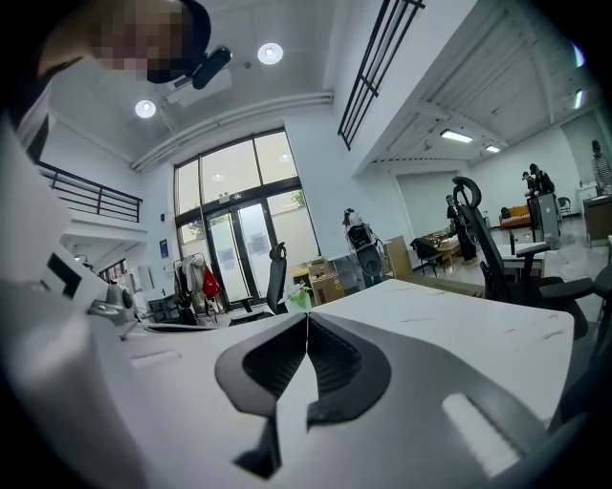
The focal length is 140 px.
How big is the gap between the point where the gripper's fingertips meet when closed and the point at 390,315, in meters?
0.407

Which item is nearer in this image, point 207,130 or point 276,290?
point 276,290

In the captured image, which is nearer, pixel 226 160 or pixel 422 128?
pixel 422 128

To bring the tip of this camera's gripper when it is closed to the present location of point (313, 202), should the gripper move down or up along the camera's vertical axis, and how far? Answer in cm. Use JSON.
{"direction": "up", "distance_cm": 91.4}

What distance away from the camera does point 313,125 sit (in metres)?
3.124

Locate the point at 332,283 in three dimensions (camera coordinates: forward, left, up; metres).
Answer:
(2.241, -0.394, -0.656)

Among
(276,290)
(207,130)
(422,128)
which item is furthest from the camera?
(207,130)

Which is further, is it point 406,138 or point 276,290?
point 406,138

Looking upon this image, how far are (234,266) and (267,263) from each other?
79.0 centimetres

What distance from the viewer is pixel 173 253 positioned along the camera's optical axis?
2828mm

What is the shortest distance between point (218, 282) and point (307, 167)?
3.412 m

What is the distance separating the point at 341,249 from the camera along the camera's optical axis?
3.015m

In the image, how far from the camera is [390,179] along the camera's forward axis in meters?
3.058

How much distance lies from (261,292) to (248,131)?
165.40 inches

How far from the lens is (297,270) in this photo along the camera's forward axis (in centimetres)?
311.6

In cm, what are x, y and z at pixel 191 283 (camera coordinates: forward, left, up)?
(246.6, 240.4, -85.1)

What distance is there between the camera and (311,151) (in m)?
3.110

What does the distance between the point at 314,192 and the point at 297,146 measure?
4.223ft

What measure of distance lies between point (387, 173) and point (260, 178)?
311.4cm

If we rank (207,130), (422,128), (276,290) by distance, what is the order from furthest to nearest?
(207,130)
(422,128)
(276,290)

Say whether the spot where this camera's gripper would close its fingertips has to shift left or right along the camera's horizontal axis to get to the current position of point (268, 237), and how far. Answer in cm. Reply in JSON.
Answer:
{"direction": "left", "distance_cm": 89.6}

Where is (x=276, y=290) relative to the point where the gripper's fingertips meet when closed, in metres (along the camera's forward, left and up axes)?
(1.104, 0.262, -0.372)

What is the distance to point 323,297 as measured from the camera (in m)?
2.225

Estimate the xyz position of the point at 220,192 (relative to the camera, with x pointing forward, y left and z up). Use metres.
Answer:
(3.213, 2.198, 1.259)

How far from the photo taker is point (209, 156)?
128.90 inches

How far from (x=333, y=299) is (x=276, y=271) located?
1.299m

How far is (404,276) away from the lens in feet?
8.848
